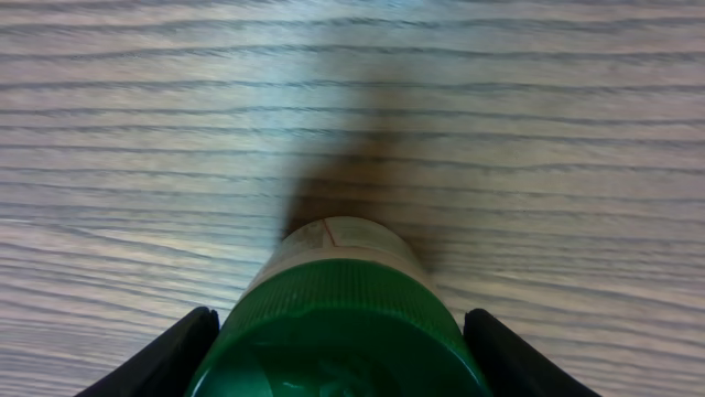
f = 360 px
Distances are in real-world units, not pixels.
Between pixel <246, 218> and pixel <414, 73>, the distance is 8.7 centimeters.
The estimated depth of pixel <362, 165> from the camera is 13.9 centimeters.
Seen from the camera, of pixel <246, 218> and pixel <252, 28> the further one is pixel <246, 218>.
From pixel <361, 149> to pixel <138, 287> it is 11.9 centimeters.
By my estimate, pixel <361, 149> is 13.7 centimeters from the camera.
